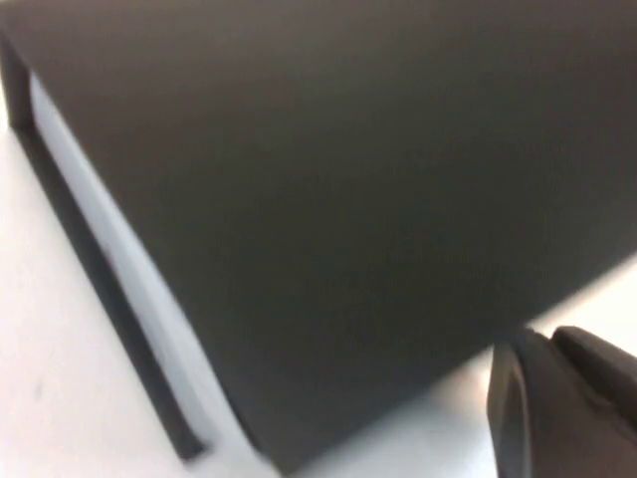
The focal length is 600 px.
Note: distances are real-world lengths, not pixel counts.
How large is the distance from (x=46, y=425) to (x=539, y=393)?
97 mm

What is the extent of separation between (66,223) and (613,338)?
0.15m

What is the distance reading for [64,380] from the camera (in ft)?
0.42

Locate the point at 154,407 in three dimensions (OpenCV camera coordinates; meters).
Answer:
(-0.035, 0.035, 0.133)

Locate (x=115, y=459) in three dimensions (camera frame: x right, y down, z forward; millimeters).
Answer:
(-42, 45, 128)

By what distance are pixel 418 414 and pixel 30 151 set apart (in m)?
0.11

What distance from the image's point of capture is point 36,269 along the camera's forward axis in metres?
0.13

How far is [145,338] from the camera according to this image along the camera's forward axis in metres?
0.14

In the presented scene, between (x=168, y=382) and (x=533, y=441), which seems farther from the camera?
(x=168, y=382)

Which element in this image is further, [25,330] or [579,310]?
[579,310]

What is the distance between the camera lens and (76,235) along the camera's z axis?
13.4 centimetres

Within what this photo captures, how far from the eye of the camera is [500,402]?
0.11 m

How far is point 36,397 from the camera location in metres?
0.13

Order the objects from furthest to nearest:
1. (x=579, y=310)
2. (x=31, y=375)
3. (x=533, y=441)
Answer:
(x=579, y=310) > (x=31, y=375) > (x=533, y=441)

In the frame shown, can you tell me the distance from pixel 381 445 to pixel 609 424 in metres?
0.08

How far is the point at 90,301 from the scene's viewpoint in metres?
0.13

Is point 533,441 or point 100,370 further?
point 100,370

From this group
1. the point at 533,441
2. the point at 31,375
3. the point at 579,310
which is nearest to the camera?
the point at 533,441

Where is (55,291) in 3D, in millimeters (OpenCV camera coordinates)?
(-56, 10, 131)

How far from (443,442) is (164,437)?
2.72 inches

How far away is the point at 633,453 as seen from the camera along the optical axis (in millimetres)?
71

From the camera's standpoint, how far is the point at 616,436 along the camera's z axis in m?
0.07

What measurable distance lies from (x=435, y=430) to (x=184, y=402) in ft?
0.21
